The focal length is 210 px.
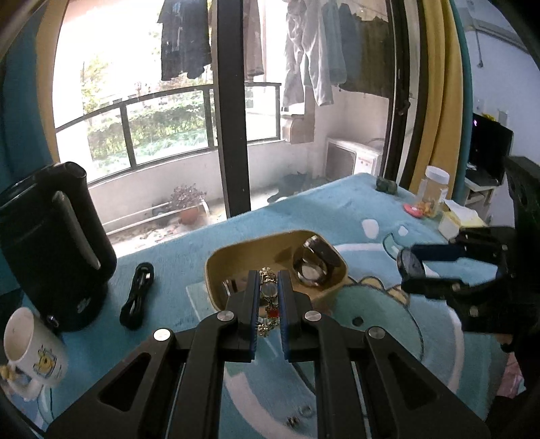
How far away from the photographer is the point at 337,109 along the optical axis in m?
2.067

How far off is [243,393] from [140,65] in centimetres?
195.1

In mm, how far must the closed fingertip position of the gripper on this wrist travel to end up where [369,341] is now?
80

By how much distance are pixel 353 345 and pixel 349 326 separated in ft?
0.612

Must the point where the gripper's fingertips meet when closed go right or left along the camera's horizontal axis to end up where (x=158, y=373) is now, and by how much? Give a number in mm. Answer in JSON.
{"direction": "left", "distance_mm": 34}

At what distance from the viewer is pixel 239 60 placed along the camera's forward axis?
364 mm

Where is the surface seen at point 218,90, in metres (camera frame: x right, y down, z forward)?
(-0.111, -0.297, 0.398)

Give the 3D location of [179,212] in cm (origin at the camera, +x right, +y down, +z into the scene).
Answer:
(-73.9, -6.9, 164.0)

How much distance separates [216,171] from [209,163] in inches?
4.11

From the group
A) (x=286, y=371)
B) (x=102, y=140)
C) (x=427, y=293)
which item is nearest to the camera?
(x=427, y=293)

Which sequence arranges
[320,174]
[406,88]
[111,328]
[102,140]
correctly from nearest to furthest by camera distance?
[111,328]
[406,88]
[102,140]
[320,174]

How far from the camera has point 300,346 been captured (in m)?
0.068

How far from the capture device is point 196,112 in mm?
1554

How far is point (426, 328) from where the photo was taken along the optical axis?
18.8 cm

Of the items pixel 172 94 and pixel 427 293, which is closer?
pixel 427 293

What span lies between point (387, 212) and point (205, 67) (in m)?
1.137

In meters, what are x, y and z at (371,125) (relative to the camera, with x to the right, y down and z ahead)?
(1.129, -1.039, 1.901)

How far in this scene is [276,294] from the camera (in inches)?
4.74

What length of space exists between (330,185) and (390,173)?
630 millimetres

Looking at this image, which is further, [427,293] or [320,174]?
[320,174]

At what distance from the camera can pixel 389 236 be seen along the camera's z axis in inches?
13.73

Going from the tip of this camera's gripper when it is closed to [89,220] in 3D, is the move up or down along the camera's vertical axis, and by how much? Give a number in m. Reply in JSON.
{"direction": "up", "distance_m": 0.036}

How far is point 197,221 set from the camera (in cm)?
167.4

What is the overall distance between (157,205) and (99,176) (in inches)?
24.82

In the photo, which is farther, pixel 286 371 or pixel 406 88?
pixel 406 88

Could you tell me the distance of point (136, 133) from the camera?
1.371 m

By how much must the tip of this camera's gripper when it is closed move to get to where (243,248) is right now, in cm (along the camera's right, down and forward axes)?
(-3.2, 0.2, 14.9)
